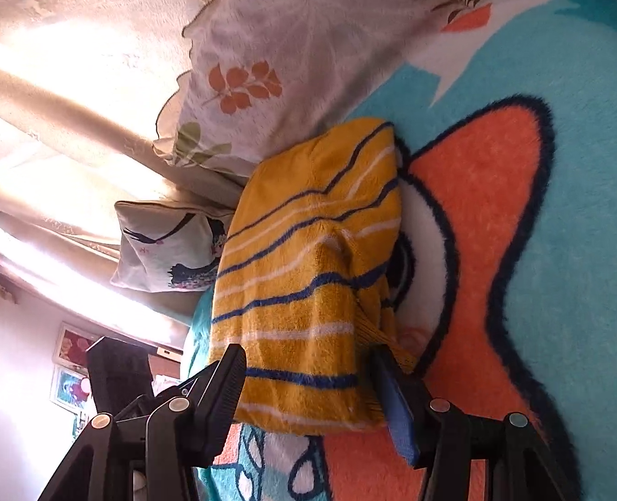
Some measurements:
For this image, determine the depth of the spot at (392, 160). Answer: 18.6 centimetres
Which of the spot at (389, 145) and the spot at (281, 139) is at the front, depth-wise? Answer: The spot at (389, 145)
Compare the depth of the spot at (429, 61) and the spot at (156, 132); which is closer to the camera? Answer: The spot at (429, 61)
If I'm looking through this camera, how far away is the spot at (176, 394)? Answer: 16.9 centimetres
